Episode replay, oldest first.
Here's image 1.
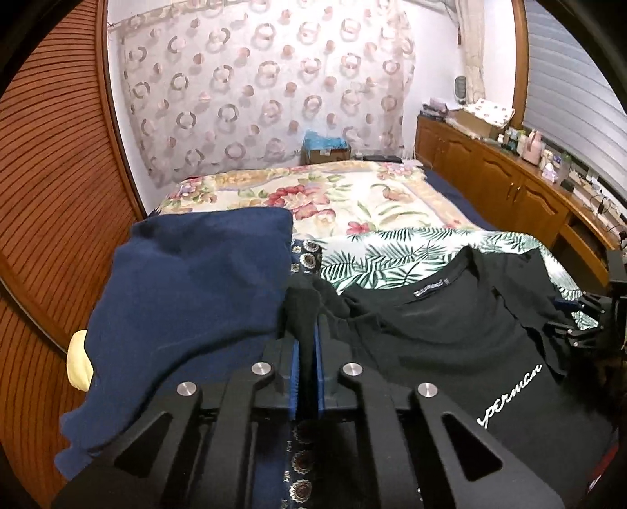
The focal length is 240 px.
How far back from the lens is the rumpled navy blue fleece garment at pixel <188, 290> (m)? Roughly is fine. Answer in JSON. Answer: {"result_m": 0.14}
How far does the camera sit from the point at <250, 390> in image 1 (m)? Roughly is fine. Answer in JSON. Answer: {"result_m": 0.06}
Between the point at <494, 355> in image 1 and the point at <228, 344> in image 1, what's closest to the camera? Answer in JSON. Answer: {"result": "point at <228, 344> in image 1"}
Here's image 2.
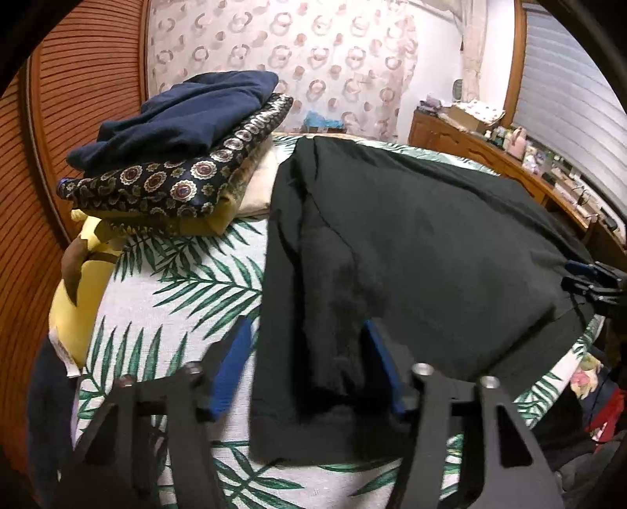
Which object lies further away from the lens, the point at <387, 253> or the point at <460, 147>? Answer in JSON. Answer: {"result": "point at <460, 147>"}
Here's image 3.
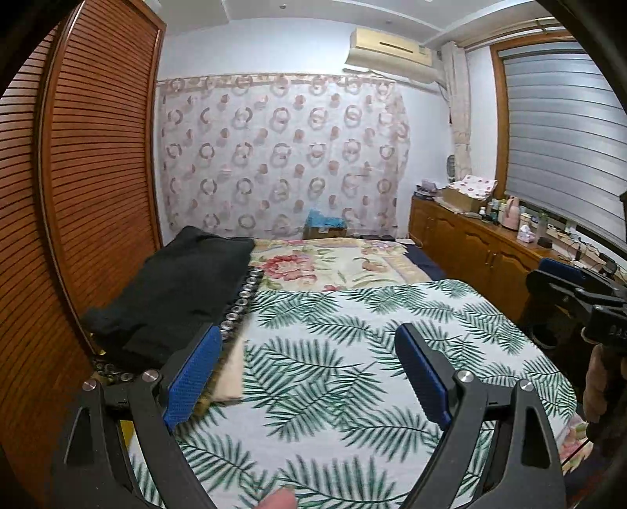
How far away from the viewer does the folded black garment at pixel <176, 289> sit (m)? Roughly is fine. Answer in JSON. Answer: {"result_m": 0.27}
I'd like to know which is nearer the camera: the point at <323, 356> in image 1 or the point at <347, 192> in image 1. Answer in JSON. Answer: {"result": "point at <323, 356> in image 1"}
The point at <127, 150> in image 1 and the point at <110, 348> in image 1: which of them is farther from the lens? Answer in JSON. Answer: {"result": "point at <127, 150> in image 1"}
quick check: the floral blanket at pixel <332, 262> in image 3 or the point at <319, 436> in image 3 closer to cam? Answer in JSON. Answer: {"result": "point at <319, 436> in image 3"}
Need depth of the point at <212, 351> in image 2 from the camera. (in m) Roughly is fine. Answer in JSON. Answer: {"result_m": 0.09}
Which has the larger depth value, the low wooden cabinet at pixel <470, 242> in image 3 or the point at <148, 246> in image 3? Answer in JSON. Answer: {"result": "low wooden cabinet at pixel <470, 242> in image 3"}
